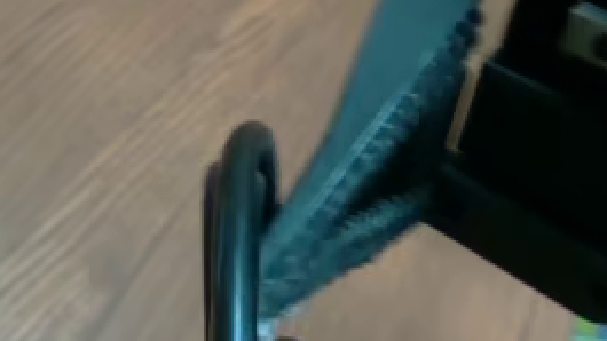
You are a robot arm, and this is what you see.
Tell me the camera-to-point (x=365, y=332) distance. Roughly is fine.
58 centimeters
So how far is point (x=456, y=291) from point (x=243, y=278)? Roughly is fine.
59 centimeters
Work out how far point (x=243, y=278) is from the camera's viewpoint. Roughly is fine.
8 centimeters
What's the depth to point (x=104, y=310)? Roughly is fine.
49 centimeters
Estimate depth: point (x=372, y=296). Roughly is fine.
60 centimeters
